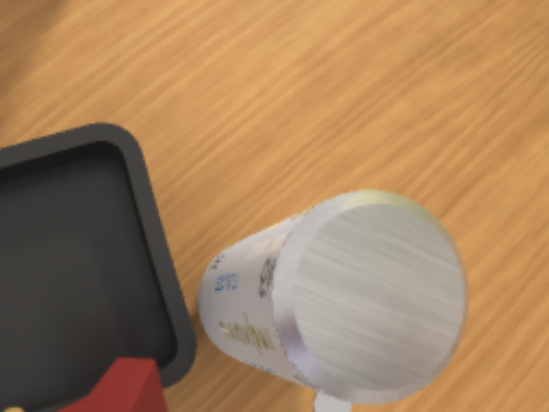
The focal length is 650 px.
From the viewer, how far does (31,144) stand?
9.43 inches

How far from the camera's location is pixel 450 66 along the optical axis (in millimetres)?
324

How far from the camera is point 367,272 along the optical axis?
15.3 centimetres

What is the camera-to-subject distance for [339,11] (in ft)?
1.023

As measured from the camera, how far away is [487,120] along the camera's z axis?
12.79 inches

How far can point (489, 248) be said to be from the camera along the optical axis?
31.4cm

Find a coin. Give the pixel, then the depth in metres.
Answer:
(330,408), 0.280 metres

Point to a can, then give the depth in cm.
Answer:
(343, 298), 15.0 cm

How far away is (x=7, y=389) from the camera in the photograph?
0.246 metres

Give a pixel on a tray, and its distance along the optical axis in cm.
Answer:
(24,278), 25.5 cm

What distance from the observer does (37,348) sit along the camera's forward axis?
0.252 metres
